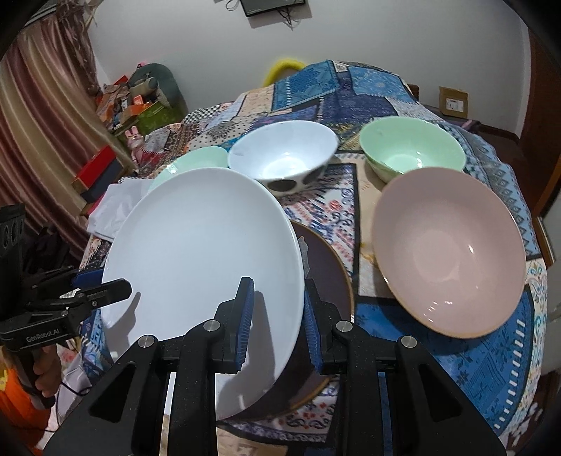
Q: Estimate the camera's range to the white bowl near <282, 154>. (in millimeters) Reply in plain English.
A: The camera is separated from the white bowl near <282, 154> by 317 millimeters.
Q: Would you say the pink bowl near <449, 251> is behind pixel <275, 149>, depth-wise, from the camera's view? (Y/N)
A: N
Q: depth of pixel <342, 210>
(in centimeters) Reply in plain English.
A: The distance between the lens and pixel <342, 210> is 22.8 centimeters.
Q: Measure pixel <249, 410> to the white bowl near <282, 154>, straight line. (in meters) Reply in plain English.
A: Going straight from pixel <249, 410> to the white bowl near <282, 154> covers 0.320 meters.
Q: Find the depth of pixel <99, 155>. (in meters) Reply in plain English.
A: Pixel <99, 155> is at a depth of 0.819 meters.
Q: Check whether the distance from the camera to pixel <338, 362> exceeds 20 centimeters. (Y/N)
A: N
